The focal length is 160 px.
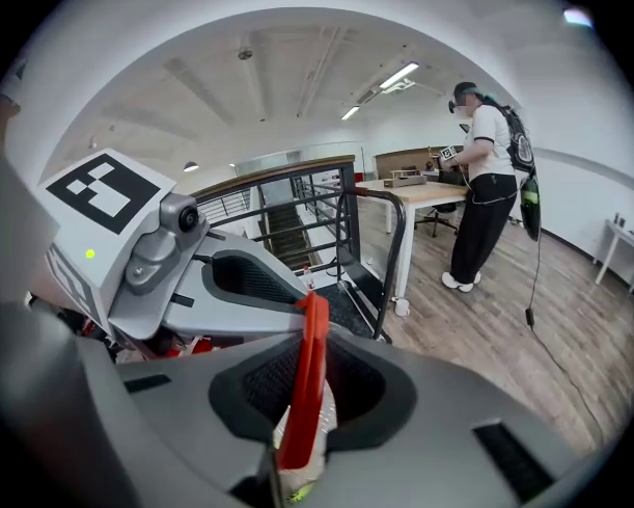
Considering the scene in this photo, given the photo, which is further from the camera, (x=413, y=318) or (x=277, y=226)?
(x=277, y=226)

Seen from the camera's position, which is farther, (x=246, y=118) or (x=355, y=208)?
(x=246, y=118)

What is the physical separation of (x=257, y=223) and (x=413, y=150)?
549.9 cm

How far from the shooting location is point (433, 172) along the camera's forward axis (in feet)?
10.44

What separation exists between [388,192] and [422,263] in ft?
4.27

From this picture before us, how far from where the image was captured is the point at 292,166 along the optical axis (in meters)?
0.87

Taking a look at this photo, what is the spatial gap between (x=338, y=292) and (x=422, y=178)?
122.0cm

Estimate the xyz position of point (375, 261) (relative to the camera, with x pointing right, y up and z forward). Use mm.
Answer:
(623, -77, 1630)

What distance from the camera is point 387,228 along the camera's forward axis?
2164 millimetres

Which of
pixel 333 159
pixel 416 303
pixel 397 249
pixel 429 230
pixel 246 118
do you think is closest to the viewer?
pixel 397 249

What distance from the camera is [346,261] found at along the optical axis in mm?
857

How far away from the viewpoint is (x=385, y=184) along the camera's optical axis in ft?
3.82

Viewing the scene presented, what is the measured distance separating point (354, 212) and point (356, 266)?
1.689 ft

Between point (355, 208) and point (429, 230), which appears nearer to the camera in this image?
point (355, 208)

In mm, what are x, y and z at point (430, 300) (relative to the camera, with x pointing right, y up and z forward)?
(861, -350, 1024)

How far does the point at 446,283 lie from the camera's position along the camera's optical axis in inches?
43.08

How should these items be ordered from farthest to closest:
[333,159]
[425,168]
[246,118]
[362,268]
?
[246,118], [425,168], [333,159], [362,268]

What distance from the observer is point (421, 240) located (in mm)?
1831

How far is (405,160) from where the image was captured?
444.0 centimetres

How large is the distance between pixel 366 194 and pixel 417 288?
997mm

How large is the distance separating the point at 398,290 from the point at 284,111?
6.79m

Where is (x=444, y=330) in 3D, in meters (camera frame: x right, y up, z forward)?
(0.820, -0.486, 0.786)

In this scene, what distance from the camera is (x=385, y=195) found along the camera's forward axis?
481mm
